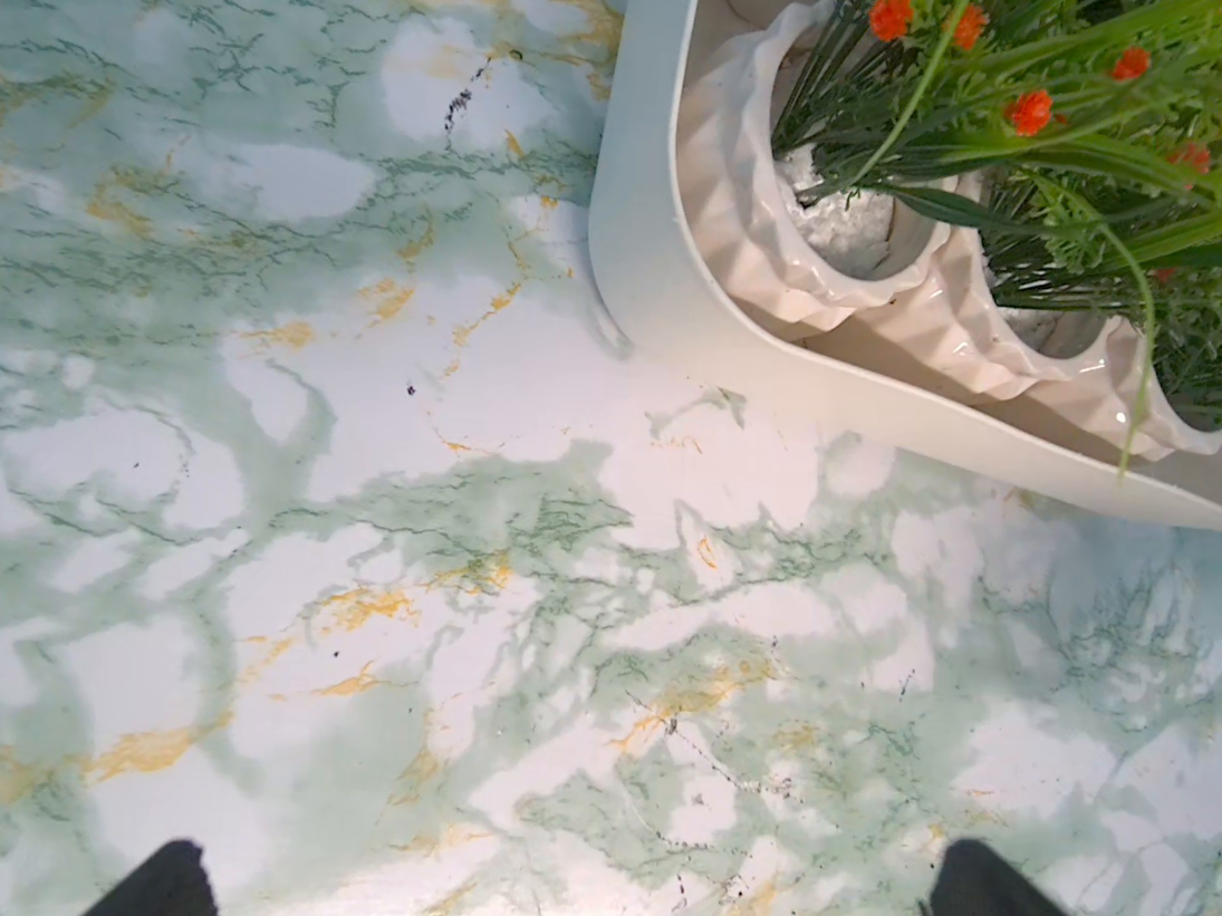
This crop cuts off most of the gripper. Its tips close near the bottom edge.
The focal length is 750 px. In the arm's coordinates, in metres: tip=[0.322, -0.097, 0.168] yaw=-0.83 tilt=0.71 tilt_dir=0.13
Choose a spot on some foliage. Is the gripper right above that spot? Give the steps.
Foliage: at (1133, 117)
Going straight down, the gripper lands at: (343, 678)
Gap right in the picture: about 0.134 m
Gap up in the picture: about 0.123 m
Picture right, in the arm's axes = (cos(yaw), sin(yaw)) = (cos(-0.83), sin(-0.83)) = (0.675, -0.738)
Picture up, in the arm's axes = (-sin(yaw), cos(yaw)) = (0.738, 0.675)
Move = gap right * picture right + gap up * picture up = 0.134 * (0.675, -0.738) + 0.123 * (0.738, 0.675) = (0.181, -0.016) m
New position = tip + move = (0.322, -0.097) + (0.181, -0.016) = (0.503, -0.113) m
Distance to move = sqrt(0.181^2 + (-0.016)^2) = 0.182 m
Lined up (within 0.02 m)? 0.182 >= 0.02, so no
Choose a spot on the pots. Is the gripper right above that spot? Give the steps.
Pots: at (750, 186)
Going straight down, the gripper lands at: (343, 678)
Gap right in the picture: about 0.092 m
Gap up in the picture: about 0.130 m
Picture right, in the arm's axes = (cos(yaw), sin(yaw)) = (cos(-0.83), sin(-0.83)) = (0.675, -0.738)
Picture up, in the arm's axes = (-sin(yaw), cos(yaw)) = (0.738, 0.675)
Move = gap right * picture right + gap up * picture up = 0.092 * (0.675, -0.738) + 0.130 * (0.738, 0.675) = (0.158, 0.020) m
New position = tip + move = (0.322, -0.097) + (0.158, 0.020) = (0.480, -0.077) m
Distance to move = sqrt(0.158^2 + 0.020^2) = 0.159 m
Lined up (within 0.02 m)? 0.159 >= 0.02, so no
